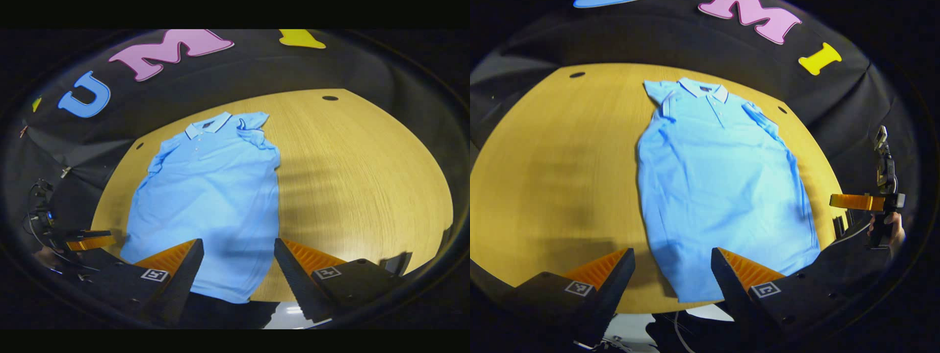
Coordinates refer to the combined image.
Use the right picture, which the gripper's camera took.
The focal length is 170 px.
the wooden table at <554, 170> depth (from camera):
16.1 cm
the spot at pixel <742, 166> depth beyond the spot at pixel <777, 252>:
7.5 cm
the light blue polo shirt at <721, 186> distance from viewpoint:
25.9 cm
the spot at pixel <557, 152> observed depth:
17.6 cm
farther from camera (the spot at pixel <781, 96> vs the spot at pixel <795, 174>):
the spot at pixel <781, 96>
